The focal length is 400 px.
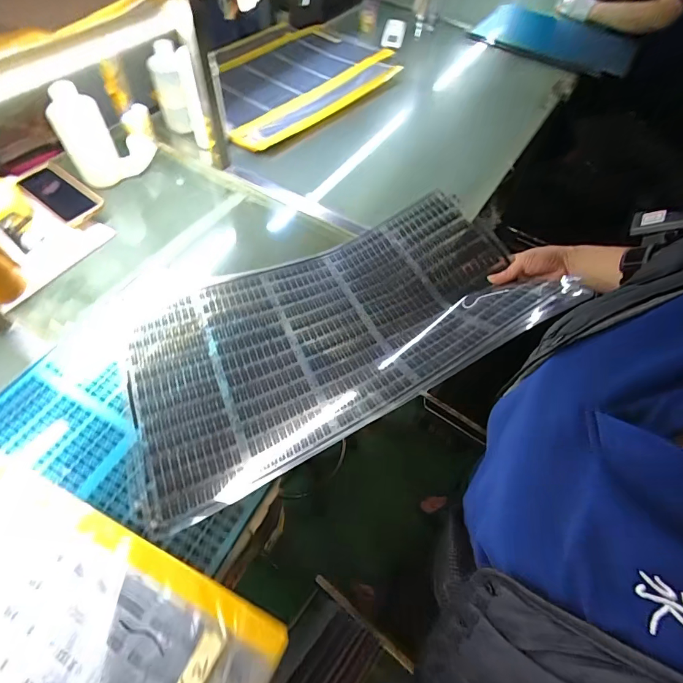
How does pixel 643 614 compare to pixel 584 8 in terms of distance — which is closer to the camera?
pixel 643 614

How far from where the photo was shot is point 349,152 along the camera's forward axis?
127.9 cm

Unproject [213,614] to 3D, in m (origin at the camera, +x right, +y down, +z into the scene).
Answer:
(-0.120, 0.256, 0.374)

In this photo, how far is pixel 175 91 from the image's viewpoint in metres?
0.861

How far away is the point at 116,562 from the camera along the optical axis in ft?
1.356

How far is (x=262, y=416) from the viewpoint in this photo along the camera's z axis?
54.2 centimetres

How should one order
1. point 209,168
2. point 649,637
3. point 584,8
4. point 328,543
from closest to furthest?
point 649,637 → point 209,168 → point 328,543 → point 584,8

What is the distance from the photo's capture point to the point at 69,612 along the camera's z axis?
0.391m

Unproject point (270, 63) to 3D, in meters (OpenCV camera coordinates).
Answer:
(-0.208, -0.811, 1.163)

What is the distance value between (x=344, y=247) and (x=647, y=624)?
0.649 m

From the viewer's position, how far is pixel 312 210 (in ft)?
2.693

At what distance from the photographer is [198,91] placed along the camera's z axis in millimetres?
780

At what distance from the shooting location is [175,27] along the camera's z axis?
25.93 inches

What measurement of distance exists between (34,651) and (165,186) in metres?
0.795

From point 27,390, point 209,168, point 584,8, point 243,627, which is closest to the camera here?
point 243,627

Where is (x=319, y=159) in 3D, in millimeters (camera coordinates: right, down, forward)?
(-67, -544, 1188)

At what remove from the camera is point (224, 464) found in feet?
1.661

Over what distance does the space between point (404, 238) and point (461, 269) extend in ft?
0.408

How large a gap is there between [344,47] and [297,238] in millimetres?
797

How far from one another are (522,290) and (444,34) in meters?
1.405

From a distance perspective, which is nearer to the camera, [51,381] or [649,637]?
[649,637]

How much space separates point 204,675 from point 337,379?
1.117ft

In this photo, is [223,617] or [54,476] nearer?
[223,617]
